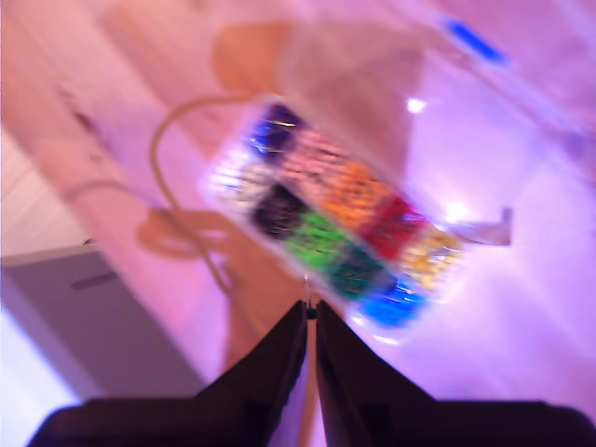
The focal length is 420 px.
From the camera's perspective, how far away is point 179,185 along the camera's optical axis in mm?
237

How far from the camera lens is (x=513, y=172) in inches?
8.12

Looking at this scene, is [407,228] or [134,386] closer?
[407,228]

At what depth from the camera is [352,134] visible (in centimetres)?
21.7

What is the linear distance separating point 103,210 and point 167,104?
7.3 cm

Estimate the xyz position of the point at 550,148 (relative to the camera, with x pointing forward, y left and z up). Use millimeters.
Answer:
(202, -118, 37)

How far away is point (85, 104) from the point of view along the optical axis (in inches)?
9.44

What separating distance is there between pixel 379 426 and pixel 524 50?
0.200 m

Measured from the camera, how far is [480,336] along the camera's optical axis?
0.219 metres

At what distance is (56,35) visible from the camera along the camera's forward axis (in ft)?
0.778

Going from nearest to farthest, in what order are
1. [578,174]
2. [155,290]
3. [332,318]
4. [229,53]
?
1. [332,318]
2. [578,174]
3. [229,53]
4. [155,290]

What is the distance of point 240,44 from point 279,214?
91 mm

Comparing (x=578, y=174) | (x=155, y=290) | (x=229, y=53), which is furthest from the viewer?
(x=155, y=290)

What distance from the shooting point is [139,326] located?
25.3 centimetres

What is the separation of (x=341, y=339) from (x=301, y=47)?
164 mm

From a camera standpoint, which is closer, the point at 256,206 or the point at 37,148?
the point at 256,206

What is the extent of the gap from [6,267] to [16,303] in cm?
2.3

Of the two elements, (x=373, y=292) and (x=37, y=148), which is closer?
(x=373, y=292)

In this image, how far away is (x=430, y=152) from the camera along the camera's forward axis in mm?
212

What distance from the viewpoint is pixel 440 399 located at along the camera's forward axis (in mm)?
227

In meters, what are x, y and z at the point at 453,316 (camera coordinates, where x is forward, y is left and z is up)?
(0.220, -0.078, -0.047)

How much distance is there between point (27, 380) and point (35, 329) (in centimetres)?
3.0

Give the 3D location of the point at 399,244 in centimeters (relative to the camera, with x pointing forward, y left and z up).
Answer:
(21.1, -4.8, -0.9)
